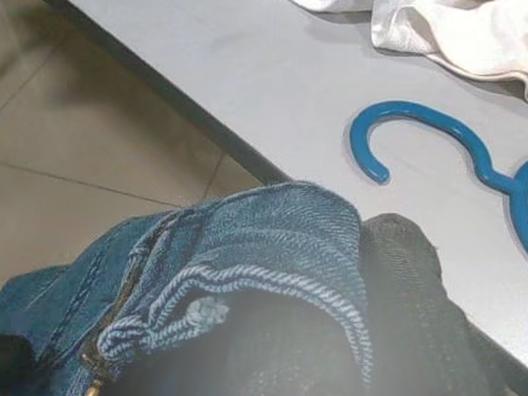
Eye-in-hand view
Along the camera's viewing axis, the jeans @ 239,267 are 6.2 cm out.
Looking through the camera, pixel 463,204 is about 19.1 cm away.
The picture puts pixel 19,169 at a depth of 103.3 cm.
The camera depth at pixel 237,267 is 6.2 cm.
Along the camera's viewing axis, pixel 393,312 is 6.2 cm out.
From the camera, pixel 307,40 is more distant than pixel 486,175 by 5.5 cm.
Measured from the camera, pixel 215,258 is 6.6 cm away.
